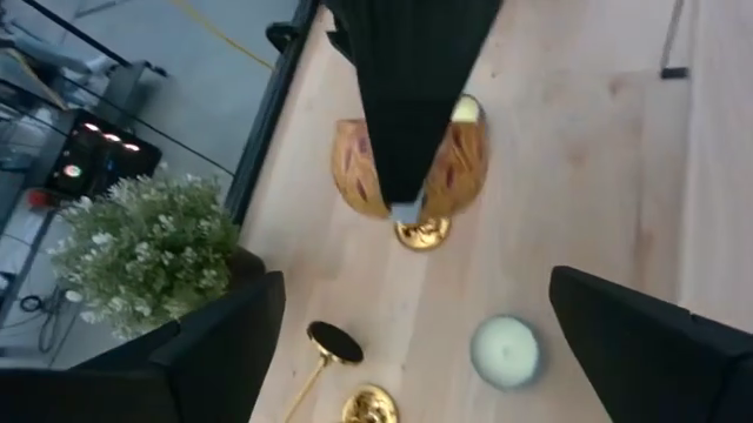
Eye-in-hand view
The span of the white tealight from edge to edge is fifty-seven millimetres.
